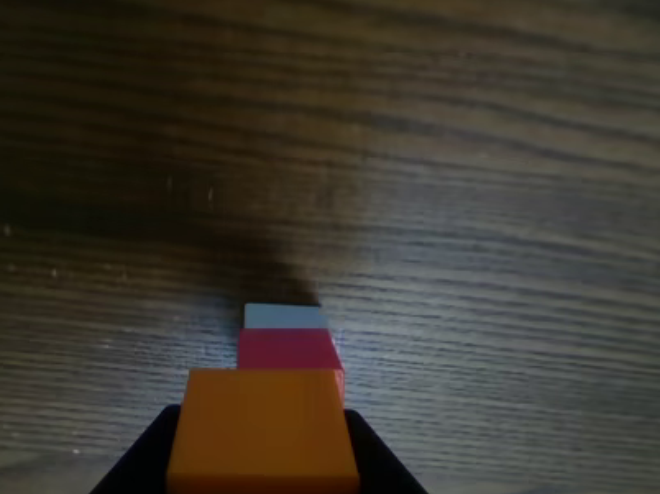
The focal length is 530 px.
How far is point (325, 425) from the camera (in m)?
0.077
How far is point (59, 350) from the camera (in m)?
0.179
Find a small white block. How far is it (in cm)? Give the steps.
Position in the image: (283, 317)
Edge pixels: (243, 315), (324, 315)
Apparent span = 324 - 243 = 81 px
Actual span ~ 2.6 cm
Depth = focal length * actual span / apparent span = 530 * 2.6 / 81 = 17.0 cm
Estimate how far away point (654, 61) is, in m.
0.163
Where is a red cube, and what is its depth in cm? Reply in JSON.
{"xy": [291, 350], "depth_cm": 13.8}
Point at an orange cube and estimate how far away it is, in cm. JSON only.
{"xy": [263, 442], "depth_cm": 7.4}
